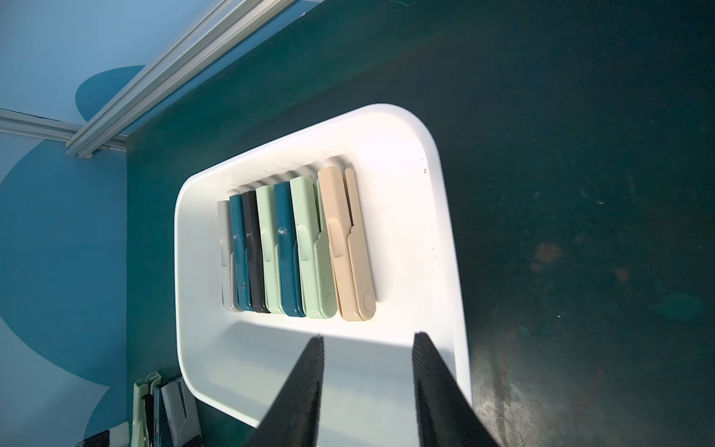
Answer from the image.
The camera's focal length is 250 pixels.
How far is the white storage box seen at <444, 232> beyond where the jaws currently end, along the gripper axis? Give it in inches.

3.0 in.

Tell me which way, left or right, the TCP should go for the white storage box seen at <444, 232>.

Right.

